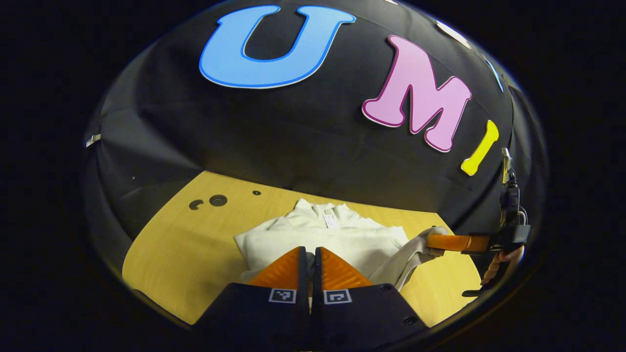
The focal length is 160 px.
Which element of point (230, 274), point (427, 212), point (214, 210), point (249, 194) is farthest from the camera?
point (427, 212)

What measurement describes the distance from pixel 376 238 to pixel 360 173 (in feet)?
0.69

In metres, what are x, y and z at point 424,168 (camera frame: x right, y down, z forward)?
(0.339, -0.039, 0.386)

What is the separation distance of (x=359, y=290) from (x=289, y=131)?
348 millimetres

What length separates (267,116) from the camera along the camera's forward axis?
309mm

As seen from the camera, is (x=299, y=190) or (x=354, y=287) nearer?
(x=354, y=287)

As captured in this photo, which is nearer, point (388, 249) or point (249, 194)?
point (388, 249)

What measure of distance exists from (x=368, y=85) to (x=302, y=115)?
162 mm

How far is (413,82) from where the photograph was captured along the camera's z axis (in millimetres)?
227

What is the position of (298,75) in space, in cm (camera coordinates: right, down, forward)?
(-2.9, -23.2, 23.9)

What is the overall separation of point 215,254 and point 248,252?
7.7 centimetres

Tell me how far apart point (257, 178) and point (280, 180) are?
77 mm

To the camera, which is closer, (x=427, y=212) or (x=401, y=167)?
(x=401, y=167)

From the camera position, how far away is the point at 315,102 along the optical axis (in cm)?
28.9

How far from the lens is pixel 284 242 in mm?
288

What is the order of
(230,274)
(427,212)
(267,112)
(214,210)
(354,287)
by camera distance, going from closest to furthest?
(354,287) < (230,274) < (267,112) < (214,210) < (427,212)

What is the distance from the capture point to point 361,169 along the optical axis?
41.8cm

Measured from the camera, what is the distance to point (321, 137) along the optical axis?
1.145ft

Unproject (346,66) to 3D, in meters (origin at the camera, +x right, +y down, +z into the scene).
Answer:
(0.065, -0.254, 0.227)

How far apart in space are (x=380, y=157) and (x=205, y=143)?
1.591ft

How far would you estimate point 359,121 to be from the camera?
31.5 centimetres

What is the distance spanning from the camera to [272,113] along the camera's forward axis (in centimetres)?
30.6

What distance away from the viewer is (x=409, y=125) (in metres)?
0.30
